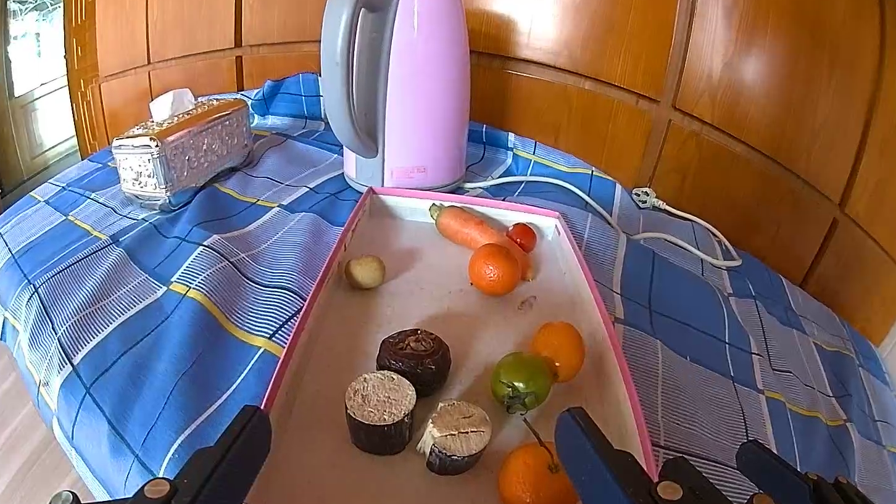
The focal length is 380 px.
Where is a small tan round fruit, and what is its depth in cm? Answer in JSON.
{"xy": [365, 271], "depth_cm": 26.2}
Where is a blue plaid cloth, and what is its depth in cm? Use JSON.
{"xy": [142, 327], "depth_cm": 22.9}
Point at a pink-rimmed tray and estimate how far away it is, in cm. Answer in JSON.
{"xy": [317, 488], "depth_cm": 16.1}
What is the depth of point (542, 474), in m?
0.141
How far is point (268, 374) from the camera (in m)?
0.204
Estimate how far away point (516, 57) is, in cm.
44.4
